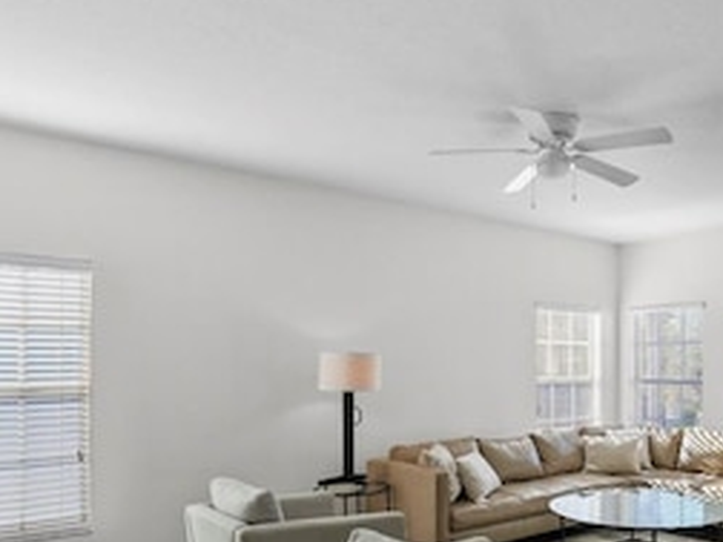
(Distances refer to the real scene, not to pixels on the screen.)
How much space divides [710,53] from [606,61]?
44 cm

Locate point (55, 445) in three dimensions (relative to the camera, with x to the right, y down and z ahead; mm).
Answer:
(-1645, 1039, 4529)

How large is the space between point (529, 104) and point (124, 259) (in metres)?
2.65

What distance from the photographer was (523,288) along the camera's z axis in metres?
6.51

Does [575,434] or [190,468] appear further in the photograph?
[575,434]

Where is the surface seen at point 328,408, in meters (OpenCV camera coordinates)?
(-0.18, 1.03, 5.35)

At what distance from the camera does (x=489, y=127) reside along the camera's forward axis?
13.1 ft

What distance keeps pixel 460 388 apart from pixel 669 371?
224 centimetres

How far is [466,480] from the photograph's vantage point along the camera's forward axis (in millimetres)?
5016

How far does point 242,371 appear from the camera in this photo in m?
5.07

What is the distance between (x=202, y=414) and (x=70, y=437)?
28.5 inches

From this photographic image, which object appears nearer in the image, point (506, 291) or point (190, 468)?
point (190, 468)

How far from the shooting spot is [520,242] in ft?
21.5

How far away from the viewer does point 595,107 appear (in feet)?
11.7

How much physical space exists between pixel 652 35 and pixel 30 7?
2.37 m

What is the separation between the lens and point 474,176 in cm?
497

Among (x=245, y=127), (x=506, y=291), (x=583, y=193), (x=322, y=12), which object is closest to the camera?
(x=322, y=12)

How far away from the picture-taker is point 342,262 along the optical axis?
18.3ft

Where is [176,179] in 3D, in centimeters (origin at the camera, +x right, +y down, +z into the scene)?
(-106, -54, 504)

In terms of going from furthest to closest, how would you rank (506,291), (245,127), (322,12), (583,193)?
(506,291), (583,193), (245,127), (322,12)

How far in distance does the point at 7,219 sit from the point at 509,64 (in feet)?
9.64

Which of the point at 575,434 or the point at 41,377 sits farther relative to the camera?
the point at 575,434

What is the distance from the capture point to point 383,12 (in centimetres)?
290
